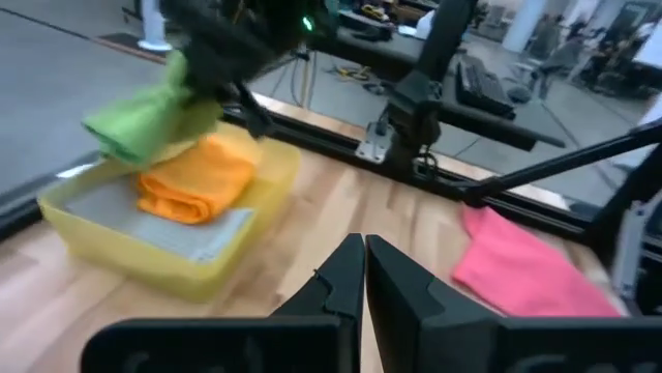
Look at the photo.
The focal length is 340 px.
**Question:** I need to know: is the spot at (582, 212) nearer the camera than the orange towel @ (197, 178) is? Answer yes or no.
**Answer:** No.

**Question:** which of the spot at (28, 112) and the spot at (116, 122) does the camera see from farther away
Answer in a sentence.
**Answer:** Comparing how far the spot at (28, 112) and the spot at (116, 122) are from the camera, the farther is the spot at (28, 112).

**Question:** Which is the far one, the spot at (419, 166) or the spot at (166, 352)? Answer in a sentence.
**Answer:** Between the spot at (419, 166) and the spot at (166, 352), the object deeper in the scene is the spot at (419, 166).

**Question:** Need depth of the spot at (410, 103) from the camera. Answer in a sentence.
**Answer:** The estimated depth of the spot at (410, 103) from the camera is 53.1 centimetres.

